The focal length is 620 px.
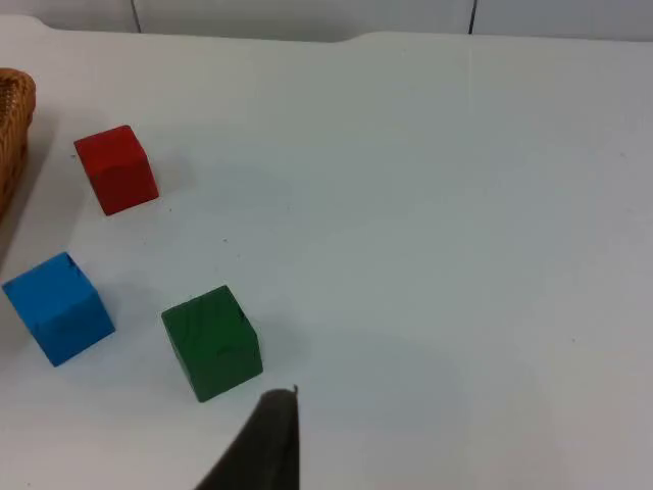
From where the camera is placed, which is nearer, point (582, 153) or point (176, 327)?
point (176, 327)

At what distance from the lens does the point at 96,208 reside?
54.6cm

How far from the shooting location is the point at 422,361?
442 millimetres

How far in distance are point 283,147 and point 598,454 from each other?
14.65 inches

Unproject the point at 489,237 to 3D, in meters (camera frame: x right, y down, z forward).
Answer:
(0.136, -0.021, 0.517)

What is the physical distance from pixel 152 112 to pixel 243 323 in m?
0.320

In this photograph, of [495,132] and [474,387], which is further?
[495,132]

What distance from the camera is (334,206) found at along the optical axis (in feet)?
1.782

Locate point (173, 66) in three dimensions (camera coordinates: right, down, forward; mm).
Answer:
(-166, -214, 685)

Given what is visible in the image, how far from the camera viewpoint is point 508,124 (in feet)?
2.010

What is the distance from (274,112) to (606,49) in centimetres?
37.6

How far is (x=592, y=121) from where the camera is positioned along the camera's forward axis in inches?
24.09

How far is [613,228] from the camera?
0.521m

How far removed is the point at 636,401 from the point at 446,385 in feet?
0.410

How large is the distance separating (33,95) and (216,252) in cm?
22.2

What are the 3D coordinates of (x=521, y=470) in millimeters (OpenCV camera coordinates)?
(122, 129, 391)

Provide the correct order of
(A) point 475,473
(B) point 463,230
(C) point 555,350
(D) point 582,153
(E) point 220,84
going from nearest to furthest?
(A) point 475,473
(C) point 555,350
(B) point 463,230
(D) point 582,153
(E) point 220,84

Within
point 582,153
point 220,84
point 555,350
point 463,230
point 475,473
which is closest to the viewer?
point 475,473

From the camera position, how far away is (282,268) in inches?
19.64

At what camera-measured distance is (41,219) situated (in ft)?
1.767

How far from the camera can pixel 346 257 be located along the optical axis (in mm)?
506

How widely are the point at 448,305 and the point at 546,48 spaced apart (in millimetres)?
382

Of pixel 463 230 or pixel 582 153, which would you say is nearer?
pixel 463 230
